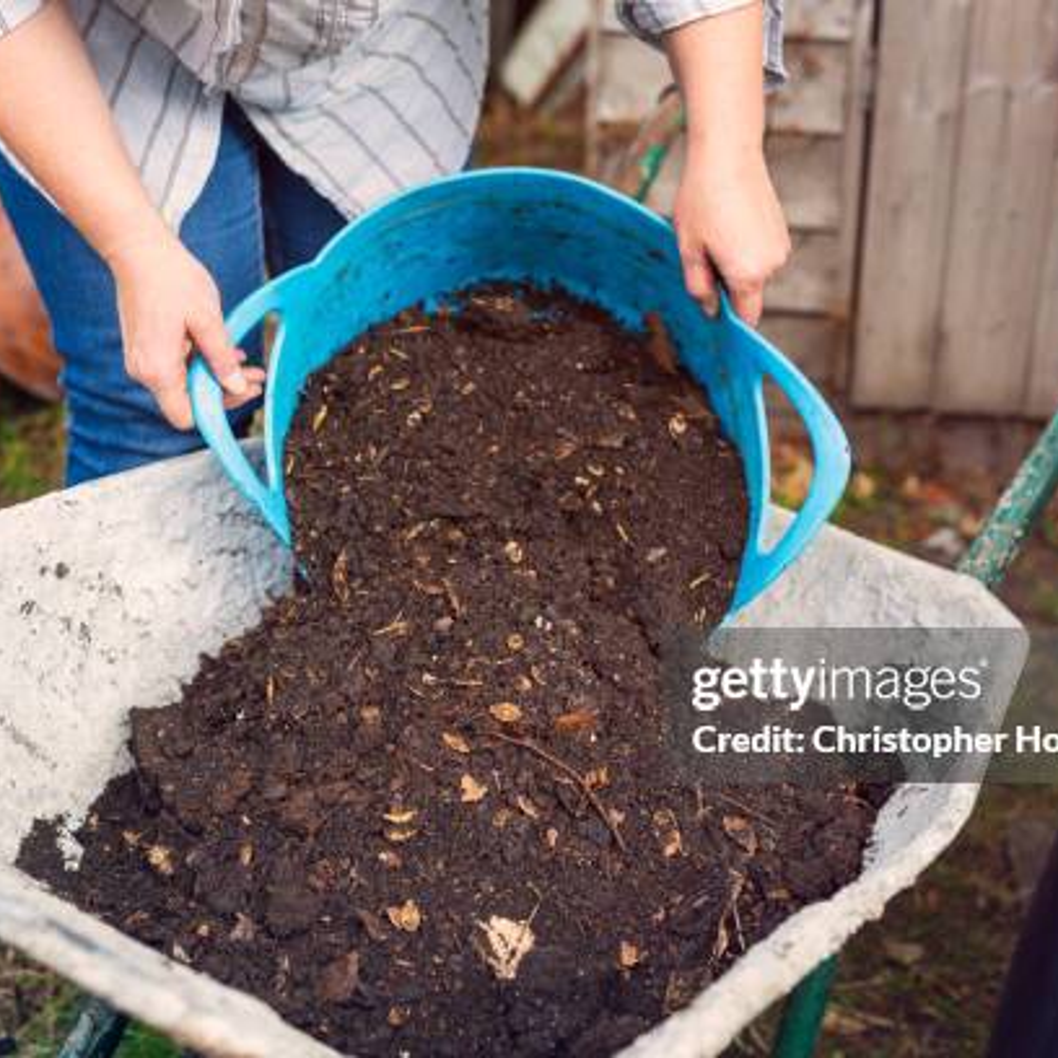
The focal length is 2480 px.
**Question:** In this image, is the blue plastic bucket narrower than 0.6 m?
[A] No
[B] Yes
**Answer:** B

